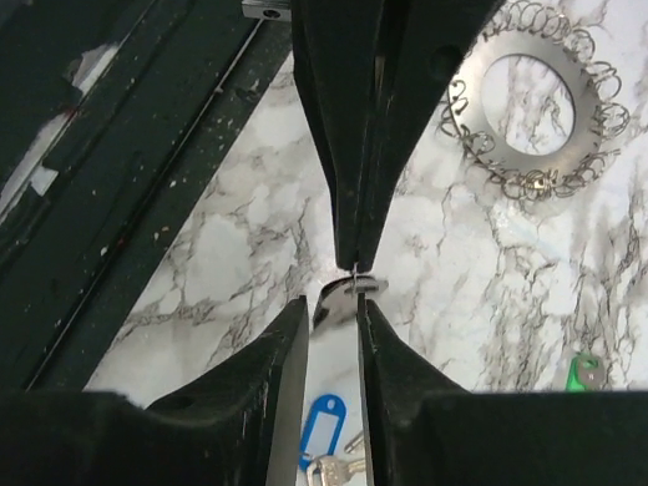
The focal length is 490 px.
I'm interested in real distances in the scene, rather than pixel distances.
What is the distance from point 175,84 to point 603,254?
34.0 centimetres

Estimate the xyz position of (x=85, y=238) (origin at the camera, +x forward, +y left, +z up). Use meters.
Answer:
(0.300, 0.143, 0.003)

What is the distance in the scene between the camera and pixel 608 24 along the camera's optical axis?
1.365 feet

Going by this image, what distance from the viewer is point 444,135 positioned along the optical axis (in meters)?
0.361

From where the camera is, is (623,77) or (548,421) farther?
(623,77)

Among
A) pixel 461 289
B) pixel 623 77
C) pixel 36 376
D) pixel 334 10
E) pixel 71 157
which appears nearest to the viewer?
pixel 334 10

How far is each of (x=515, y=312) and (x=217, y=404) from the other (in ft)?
1.020

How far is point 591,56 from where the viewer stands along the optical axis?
402 millimetres

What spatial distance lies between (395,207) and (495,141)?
0.099 meters

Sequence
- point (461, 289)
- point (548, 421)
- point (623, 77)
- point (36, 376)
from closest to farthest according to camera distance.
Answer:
point (548, 421) → point (36, 376) → point (461, 289) → point (623, 77)

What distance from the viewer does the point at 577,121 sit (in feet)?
1.269

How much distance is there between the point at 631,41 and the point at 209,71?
1.199ft

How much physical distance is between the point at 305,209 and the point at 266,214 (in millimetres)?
27

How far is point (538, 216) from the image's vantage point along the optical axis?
0.364m

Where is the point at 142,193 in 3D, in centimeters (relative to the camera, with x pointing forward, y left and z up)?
(31.3, 11.3, 3.1)

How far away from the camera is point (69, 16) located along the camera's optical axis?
0.319 meters

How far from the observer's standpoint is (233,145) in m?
0.327

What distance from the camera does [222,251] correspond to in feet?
1.025

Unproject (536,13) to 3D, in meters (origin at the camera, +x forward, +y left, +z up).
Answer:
(0.400, -0.178, 0.193)

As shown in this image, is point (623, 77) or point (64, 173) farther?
point (623, 77)

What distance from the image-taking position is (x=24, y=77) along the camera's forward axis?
30.6cm

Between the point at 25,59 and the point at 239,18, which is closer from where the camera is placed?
the point at 25,59

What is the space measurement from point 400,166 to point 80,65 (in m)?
0.261
